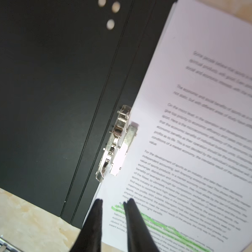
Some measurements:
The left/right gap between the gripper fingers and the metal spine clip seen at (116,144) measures 0.6 cm to the right.
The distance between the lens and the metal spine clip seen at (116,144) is 17.7 cm.
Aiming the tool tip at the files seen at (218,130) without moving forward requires 11.8 cm to the right and 1.4 cm up.
